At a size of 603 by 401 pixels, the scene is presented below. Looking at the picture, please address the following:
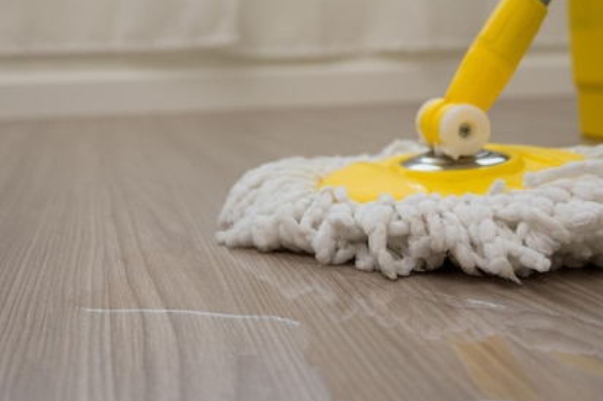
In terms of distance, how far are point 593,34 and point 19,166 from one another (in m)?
0.82

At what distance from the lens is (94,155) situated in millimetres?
1320

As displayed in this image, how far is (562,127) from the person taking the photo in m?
1.45

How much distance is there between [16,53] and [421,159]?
56.2 inches

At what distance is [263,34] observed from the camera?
1.99 meters

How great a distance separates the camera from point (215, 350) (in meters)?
0.44

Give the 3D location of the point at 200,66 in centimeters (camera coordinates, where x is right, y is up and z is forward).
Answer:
(-23, 30, 202)

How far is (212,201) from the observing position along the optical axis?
0.88m

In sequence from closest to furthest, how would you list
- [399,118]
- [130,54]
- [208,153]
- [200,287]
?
1. [200,287]
2. [208,153]
3. [399,118]
4. [130,54]

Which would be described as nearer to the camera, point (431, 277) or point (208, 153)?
point (431, 277)

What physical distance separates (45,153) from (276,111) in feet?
2.26

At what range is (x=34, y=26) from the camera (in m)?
1.89

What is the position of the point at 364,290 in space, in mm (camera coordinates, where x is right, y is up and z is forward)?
(38, -54, 542)

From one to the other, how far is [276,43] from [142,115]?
340 mm

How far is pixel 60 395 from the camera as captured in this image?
39 centimetres

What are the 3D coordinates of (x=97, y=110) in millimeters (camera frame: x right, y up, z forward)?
(-453, 201, 1979)

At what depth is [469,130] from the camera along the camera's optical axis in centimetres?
67

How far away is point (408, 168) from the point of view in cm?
67

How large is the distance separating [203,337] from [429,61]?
1.72 m

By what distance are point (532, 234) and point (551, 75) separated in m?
1.70

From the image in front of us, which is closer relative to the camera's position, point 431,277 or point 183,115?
point 431,277

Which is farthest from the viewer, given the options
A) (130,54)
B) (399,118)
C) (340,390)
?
(130,54)

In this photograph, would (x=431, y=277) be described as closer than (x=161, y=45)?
Yes
